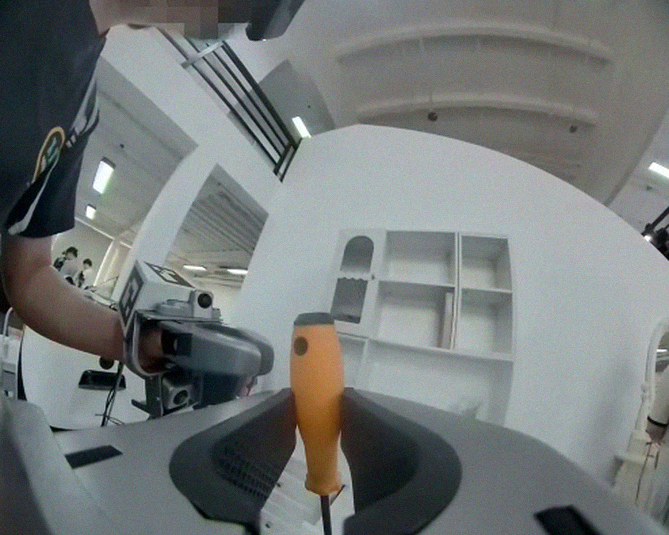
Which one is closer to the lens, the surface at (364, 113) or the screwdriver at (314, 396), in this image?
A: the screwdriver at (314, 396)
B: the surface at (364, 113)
A
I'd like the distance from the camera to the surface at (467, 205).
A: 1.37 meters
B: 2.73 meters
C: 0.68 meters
A
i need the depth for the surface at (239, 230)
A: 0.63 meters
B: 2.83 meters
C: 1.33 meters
B
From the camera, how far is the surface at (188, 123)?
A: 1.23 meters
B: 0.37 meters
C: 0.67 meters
A
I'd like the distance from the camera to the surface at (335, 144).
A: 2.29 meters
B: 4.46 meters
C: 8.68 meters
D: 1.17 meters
A
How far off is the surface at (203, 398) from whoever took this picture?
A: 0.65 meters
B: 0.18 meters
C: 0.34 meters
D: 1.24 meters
B
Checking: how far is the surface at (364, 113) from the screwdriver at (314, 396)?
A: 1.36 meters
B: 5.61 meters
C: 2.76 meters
B
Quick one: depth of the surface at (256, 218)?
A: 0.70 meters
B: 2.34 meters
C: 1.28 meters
B
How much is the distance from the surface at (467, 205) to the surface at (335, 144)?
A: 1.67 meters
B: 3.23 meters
A
